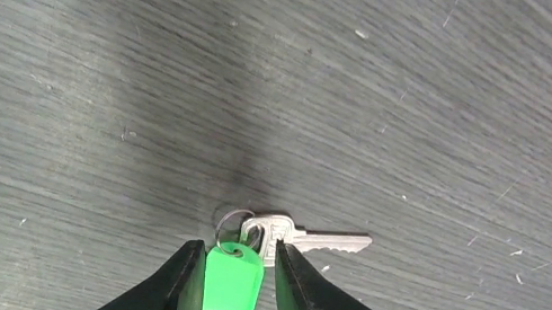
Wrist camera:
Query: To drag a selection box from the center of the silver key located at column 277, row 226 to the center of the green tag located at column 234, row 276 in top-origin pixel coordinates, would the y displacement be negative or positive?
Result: Positive
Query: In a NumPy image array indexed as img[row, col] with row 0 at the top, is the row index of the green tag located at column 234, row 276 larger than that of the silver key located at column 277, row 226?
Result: Yes
